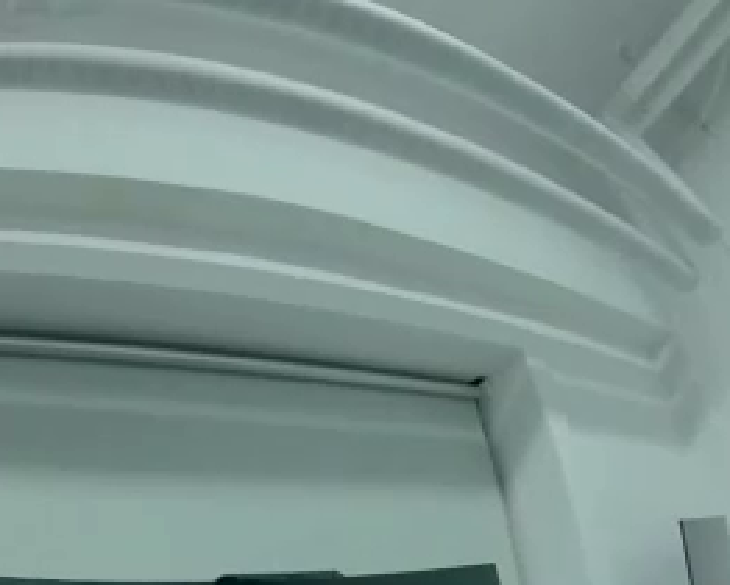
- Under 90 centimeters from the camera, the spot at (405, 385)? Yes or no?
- no
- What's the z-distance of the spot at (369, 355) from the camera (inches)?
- 44.1 inches
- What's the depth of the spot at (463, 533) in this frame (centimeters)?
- 95.9 centimeters
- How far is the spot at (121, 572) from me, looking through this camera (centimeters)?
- 56.4 centimeters
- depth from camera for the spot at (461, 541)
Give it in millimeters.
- 939 millimeters
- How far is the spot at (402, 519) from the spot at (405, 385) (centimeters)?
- 38.3 centimeters
